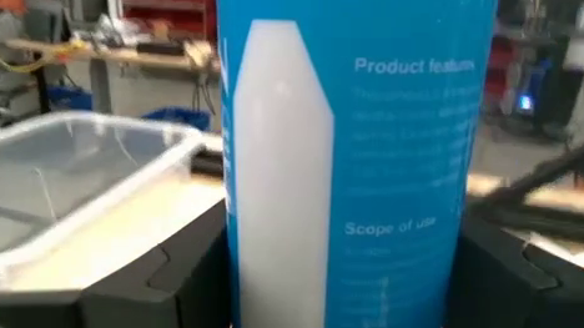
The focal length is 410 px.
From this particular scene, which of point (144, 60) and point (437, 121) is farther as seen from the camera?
point (144, 60)

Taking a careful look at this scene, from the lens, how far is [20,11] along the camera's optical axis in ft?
7.683

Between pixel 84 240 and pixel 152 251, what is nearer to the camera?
pixel 152 251

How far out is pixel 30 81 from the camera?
2.633m

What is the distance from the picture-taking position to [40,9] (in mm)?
2263

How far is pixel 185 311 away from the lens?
6.3 cm

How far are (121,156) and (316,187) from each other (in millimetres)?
437

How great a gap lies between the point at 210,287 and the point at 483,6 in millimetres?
66

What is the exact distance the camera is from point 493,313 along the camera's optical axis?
7.2cm

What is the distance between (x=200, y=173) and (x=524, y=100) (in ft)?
12.688

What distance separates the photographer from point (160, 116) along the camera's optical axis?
3.086 m

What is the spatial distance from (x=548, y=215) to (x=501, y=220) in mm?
72

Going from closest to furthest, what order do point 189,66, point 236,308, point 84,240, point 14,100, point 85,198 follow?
point 236,308 < point 84,240 < point 85,198 < point 189,66 < point 14,100

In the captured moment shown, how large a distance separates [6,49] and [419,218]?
2941 mm

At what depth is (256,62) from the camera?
0.202ft

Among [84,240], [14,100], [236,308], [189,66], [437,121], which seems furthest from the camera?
[14,100]

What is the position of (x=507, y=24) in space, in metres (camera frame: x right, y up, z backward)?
(1.987, 1.291, -3.641)

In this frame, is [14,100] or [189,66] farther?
[14,100]

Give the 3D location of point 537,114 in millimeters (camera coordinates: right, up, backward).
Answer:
(2273, 464, -3692)

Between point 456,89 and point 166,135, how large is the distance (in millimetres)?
405

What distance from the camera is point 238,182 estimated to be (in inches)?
2.82

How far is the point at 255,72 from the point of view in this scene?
0.204 ft

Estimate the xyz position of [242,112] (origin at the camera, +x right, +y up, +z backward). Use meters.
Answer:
(-0.008, 0.008, -0.066)
